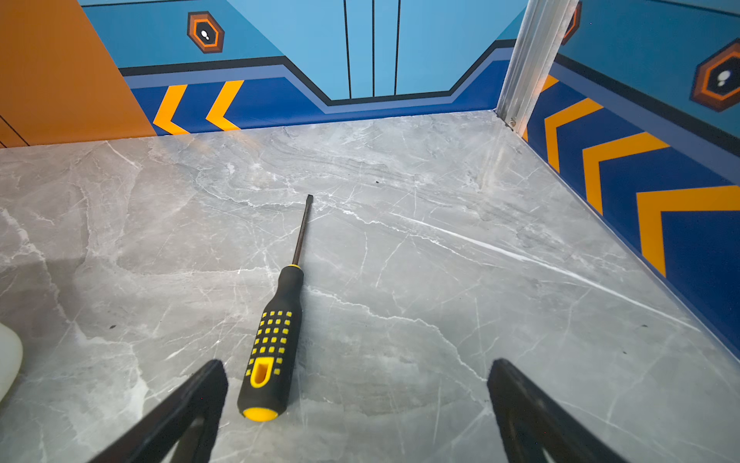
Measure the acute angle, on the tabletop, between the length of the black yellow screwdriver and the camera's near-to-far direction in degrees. Around 1 degree
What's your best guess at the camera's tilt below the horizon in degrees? Around 47 degrees
